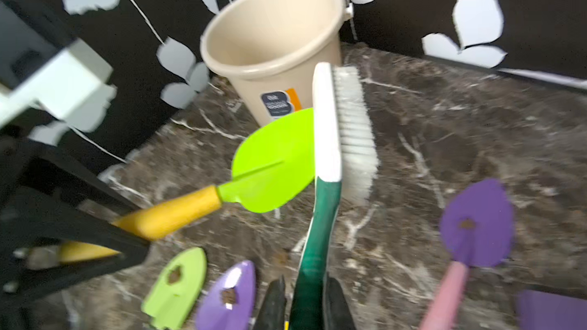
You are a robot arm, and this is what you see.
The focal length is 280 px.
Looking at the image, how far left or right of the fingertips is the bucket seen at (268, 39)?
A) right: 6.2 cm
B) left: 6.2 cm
B
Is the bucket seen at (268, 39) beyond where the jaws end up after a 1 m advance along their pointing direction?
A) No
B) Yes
A
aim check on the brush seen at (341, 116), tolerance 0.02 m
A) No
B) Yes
A
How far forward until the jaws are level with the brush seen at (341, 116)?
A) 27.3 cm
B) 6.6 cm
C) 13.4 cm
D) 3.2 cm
B
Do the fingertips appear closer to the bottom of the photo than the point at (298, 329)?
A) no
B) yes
A
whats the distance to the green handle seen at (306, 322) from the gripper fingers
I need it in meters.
0.016 m
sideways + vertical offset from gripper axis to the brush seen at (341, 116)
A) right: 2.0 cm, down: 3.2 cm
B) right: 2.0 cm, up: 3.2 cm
B
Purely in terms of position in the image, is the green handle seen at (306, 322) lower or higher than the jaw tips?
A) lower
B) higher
A
